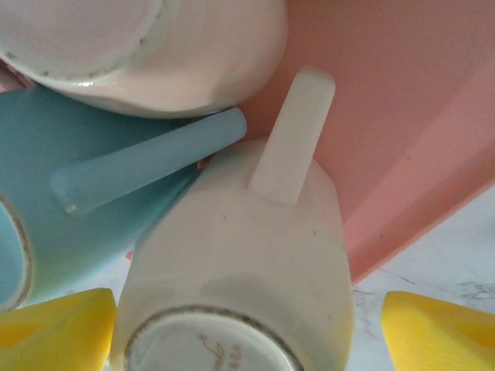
If you crop this photo from the bottom edge upward, is the light blue mug at column 90, row 175 the last of the two to be cut away, compared with the white mug at column 150, row 58?
A: yes
B: no
Answer: B
Which side of the photo, bottom or top, should a crop start from so that the light blue mug at column 90, row 175 disappears before the white mug at column 150, row 58?
A: top
B: bottom
Answer: B
